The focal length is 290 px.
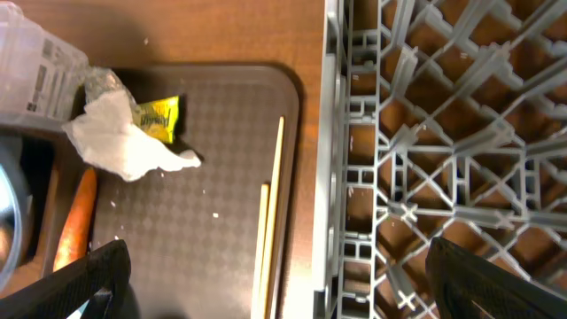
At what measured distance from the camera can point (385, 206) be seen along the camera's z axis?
10.09 inches

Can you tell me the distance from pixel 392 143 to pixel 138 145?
26.3 cm

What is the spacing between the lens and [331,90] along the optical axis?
19.8cm

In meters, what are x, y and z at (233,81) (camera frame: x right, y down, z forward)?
(-0.054, -0.087, 0.327)

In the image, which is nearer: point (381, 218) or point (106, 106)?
point (381, 218)

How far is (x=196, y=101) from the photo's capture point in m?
0.337

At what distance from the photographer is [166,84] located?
1.155ft

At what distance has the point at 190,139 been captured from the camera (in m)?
0.332

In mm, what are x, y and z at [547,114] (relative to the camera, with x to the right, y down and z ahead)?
(221, -36, 235)

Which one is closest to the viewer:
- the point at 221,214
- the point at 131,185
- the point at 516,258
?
the point at 516,258

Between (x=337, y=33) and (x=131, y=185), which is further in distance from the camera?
(x=131, y=185)

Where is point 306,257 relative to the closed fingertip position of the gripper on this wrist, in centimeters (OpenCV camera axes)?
(2.6, 6.3, 18.8)

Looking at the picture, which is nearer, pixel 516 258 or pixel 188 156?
pixel 516 258

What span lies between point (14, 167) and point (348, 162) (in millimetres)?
394

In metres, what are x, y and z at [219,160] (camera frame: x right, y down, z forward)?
(-0.068, 0.003, 0.319)

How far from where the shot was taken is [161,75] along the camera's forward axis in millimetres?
355

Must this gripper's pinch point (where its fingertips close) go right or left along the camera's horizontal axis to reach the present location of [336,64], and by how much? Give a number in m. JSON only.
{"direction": "right", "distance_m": 0.039}

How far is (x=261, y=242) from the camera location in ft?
0.961

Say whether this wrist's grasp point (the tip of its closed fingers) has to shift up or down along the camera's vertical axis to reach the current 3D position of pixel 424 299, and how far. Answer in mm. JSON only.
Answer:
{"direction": "down", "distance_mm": 89}

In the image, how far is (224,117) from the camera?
1.064ft

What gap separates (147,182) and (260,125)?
153mm

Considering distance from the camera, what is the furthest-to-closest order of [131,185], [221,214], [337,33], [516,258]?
[131,185] > [221,214] > [516,258] > [337,33]

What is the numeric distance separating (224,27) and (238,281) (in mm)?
290

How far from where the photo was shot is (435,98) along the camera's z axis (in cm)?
26.5

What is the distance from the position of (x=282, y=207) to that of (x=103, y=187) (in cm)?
23.4

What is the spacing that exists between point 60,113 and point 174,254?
0.777ft

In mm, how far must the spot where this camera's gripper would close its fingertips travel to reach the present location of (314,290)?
105
